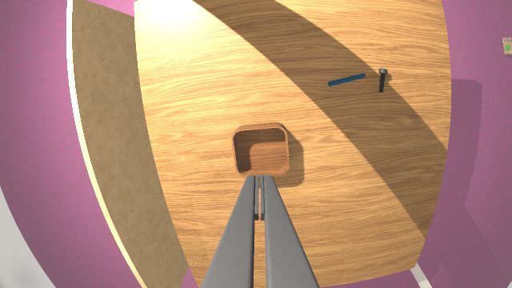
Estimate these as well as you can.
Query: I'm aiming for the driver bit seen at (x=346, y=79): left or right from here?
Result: Right, I think.
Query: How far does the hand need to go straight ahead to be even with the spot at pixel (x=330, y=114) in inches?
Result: The spot at pixel (x=330, y=114): 11.4 in.
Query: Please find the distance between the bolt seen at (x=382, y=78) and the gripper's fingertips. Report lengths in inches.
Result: That's about 14.7 in.
